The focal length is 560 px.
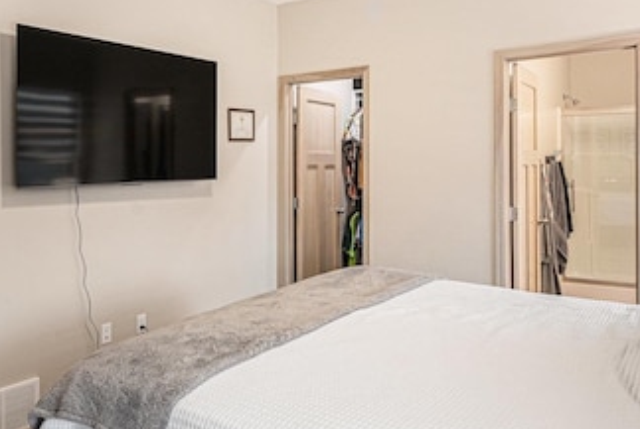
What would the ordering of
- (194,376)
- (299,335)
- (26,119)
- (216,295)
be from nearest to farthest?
(194,376) → (299,335) → (26,119) → (216,295)

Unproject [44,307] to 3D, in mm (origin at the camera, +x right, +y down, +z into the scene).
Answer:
(-1424, 474, 2822)

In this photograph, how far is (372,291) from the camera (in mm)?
2568

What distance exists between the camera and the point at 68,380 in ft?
5.32

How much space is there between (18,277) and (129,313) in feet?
2.46

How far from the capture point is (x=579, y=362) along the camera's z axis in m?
1.79

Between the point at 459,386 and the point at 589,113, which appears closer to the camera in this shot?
the point at 459,386

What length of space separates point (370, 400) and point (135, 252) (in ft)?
7.38

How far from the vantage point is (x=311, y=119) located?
182 inches

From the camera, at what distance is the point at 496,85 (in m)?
3.49

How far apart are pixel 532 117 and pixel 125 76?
290 centimetres

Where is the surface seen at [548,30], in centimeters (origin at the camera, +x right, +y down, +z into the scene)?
(129, -107, 331)

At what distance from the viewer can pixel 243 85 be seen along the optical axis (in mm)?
4054

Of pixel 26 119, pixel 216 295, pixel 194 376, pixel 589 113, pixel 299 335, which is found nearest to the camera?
pixel 194 376

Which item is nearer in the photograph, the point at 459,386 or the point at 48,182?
the point at 459,386

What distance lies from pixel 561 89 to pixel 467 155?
2.56m

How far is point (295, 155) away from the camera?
4416mm

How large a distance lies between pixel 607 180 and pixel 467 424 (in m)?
4.99

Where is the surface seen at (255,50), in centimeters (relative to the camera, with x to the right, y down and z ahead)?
(-50, -124, 414)

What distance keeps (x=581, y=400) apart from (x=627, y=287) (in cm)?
467

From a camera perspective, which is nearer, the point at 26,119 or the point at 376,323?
the point at 376,323

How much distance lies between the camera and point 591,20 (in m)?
3.21

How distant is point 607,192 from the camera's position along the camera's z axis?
568 cm
